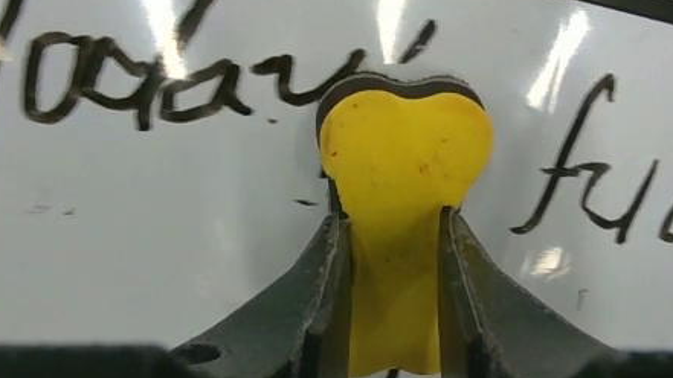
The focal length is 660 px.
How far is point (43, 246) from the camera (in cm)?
15.0
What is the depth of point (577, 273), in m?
0.180
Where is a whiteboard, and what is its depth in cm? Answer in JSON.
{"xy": [58, 197], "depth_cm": 14.6}
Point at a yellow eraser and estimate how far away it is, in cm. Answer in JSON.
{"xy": [405, 133], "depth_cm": 14.0}
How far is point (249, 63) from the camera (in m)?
0.145
